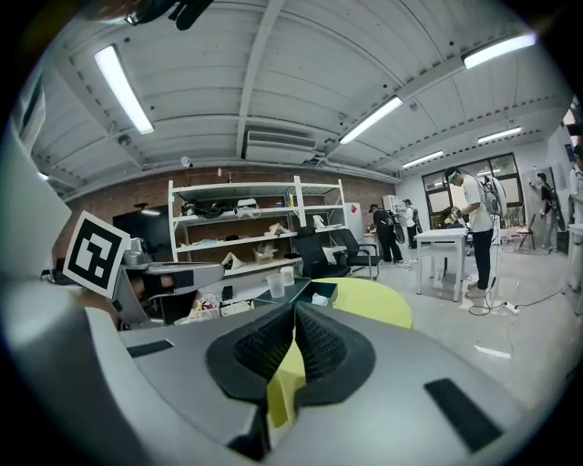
Q1. Need the closer of the point at column 312, row 197 and the point at column 267, row 256 to the camera.
A1. The point at column 267, row 256.

Q2. Distance from camera to the point at column 253, row 288: does it exceed 4 meters?
A2. No.

Q3. Estimate depth: the point at column 237, row 127. Answer in meters.
A3. ~2.01 meters.

Q4. Tell me the distance from the viewpoint to the point at column 243, row 149. Answer in meters.
A4. ~2.56 meters.

Q5. distance from camera to the point at column 214, row 200? Answer in meters.
A5. ~2.44 meters.

Q6. How much distance lies between the point at column 214, row 200 and the point at column 237, row 127, point to point? Answer in meters.
A6. ~1.42 meters.

